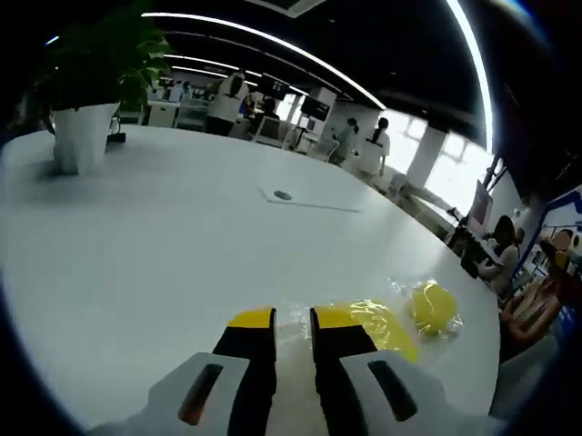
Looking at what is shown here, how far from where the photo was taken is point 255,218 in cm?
29.5

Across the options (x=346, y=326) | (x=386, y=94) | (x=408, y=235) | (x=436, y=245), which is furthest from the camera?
(x=386, y=94)

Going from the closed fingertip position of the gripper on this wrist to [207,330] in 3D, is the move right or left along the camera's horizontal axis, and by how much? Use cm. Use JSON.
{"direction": "left", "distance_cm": 6.6}

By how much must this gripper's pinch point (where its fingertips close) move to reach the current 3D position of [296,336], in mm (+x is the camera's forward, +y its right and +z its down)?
(23, 5, 55)

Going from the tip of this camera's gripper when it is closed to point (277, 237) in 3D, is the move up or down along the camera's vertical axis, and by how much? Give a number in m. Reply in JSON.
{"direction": "up", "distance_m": 0.023}

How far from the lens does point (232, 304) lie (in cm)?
15.4

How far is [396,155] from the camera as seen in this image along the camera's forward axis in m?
4.582

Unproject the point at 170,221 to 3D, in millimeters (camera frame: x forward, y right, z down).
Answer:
(210, -159, 4)

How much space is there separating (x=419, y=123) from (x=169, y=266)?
582.3cm

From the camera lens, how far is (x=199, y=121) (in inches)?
92.03

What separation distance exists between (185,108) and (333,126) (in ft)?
17.218

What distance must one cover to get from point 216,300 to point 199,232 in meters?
0.100

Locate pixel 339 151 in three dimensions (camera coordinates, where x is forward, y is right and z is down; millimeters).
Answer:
(3431, 855, -1264)

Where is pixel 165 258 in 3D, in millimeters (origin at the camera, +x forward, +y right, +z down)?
(161, -131, 41)

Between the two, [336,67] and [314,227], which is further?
[336,67]

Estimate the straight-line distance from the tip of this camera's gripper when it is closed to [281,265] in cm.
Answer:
10.1

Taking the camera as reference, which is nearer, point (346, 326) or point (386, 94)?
point (346, 326)

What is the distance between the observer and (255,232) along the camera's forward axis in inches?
10.32

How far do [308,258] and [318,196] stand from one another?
26.9cm

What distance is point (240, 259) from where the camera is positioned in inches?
8.18

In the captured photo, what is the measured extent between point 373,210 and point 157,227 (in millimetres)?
581

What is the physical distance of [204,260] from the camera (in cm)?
18.4

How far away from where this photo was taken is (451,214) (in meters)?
3.077

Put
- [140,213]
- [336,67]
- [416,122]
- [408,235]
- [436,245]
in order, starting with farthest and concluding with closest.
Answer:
[416,122]
[336,67]
[436,245]
[408,235]
[140,213]

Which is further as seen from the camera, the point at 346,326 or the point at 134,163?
the point at 134,163

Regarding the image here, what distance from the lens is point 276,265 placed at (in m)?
0.221

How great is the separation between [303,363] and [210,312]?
8.8 cm
